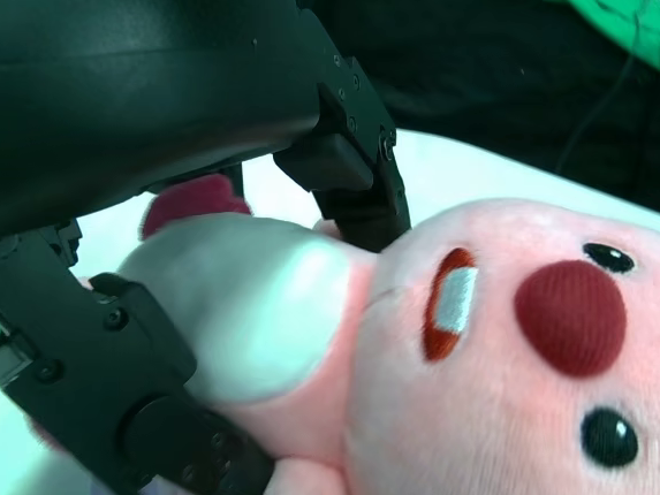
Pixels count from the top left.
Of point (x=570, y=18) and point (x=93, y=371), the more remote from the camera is point (x=570, y=18).
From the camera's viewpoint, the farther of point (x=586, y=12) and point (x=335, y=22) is point (x=335, y=22).
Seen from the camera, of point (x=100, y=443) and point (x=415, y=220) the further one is point (x=415, y=220).
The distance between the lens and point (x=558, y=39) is 23.9 in.
